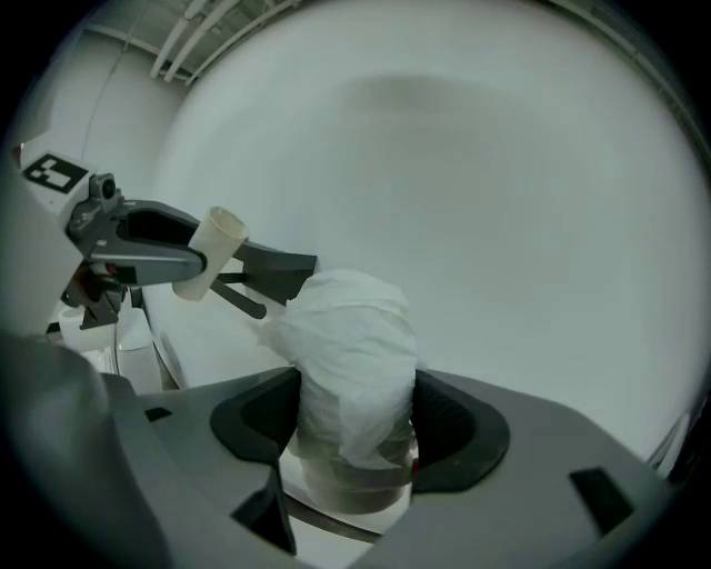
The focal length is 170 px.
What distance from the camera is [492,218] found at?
158 mm

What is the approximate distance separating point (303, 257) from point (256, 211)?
0.158 m

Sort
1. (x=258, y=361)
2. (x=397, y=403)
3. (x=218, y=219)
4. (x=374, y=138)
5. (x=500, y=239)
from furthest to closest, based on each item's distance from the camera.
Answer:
(x=258, y=361), (x=374, y=138), (x=500, y=239), (x=218, y=219), (x=397, y=403)

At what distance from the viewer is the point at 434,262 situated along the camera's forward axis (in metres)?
0.186

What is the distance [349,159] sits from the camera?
0.675 feet

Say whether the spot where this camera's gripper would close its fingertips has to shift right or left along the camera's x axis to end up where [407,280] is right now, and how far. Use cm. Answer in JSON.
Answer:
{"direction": "right", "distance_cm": 6.7}

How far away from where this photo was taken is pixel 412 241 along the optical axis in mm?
192

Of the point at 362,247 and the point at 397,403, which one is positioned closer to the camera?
the point at 397,403

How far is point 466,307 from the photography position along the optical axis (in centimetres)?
17.9

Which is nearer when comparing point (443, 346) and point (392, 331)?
point (392, 331)

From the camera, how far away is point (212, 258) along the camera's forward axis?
0.400ft

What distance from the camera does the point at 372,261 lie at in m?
0.210

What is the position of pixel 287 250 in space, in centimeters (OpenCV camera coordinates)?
(-11.1, -5.1, 25.2)

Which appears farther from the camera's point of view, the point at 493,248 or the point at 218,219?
the point at 493,248

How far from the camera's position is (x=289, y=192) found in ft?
0.796

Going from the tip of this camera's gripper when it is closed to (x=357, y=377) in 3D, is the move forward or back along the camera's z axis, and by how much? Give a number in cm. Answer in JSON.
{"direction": "back", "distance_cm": 3.6}

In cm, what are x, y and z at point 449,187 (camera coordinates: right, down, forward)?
(10.9, -11.3, 17.0)

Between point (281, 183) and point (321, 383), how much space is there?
298mm

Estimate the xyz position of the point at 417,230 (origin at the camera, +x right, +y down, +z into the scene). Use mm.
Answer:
(71, -62, 189)

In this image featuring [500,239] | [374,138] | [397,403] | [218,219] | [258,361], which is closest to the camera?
[397,403]

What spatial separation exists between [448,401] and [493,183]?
23.0 centimetres

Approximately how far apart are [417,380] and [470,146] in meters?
0.260

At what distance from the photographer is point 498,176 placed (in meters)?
0.148

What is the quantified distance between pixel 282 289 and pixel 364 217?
163 millimetres

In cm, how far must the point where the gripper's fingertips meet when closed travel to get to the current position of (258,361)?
30.6

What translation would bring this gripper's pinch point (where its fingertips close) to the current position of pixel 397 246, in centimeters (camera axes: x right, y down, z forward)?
(5.5, -9.7, 9.2)

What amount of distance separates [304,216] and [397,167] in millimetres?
146
